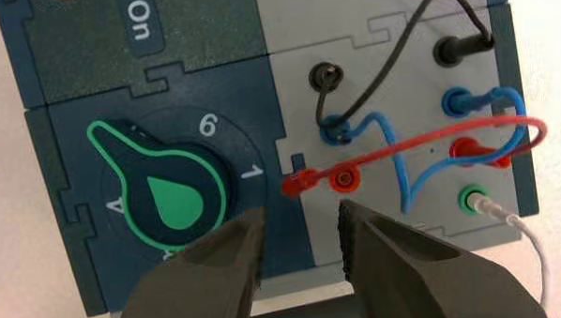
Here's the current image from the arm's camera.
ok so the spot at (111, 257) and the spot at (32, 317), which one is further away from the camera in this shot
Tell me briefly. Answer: The spot at (32, 317), it's more distant.
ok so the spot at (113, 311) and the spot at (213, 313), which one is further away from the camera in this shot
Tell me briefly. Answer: The spot at (113, 311), it's more distant.
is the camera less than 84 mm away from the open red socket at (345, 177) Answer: No.
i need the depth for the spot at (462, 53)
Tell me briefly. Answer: It's 158 mm away.
